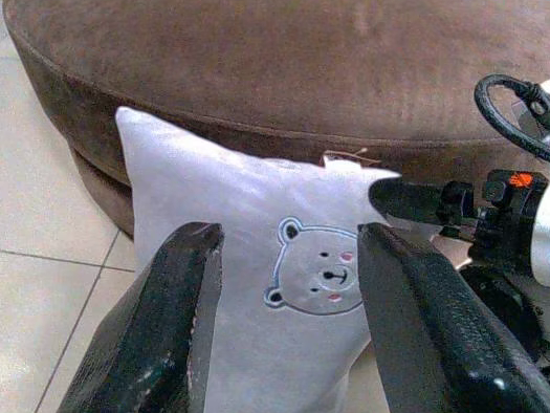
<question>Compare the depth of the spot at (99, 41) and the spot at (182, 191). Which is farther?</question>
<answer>the spot at (99, 41)</answer>
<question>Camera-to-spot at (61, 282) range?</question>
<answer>65.5 cm</answer>
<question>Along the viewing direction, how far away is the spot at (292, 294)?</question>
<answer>32.0 cm</answer>
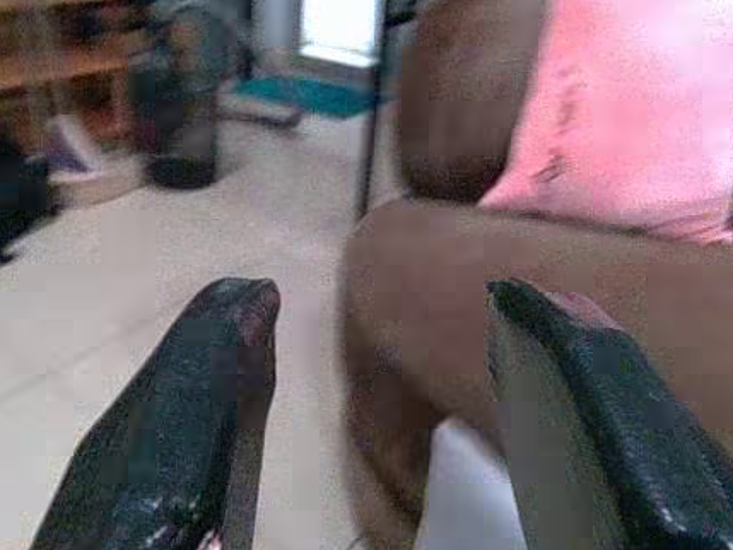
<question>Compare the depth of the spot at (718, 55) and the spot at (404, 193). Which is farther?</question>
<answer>the spot at (404, 193)</answer>
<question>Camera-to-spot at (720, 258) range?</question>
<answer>76.1 cm</answer>
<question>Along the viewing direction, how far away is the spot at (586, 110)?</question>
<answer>74.3 cm</answer>
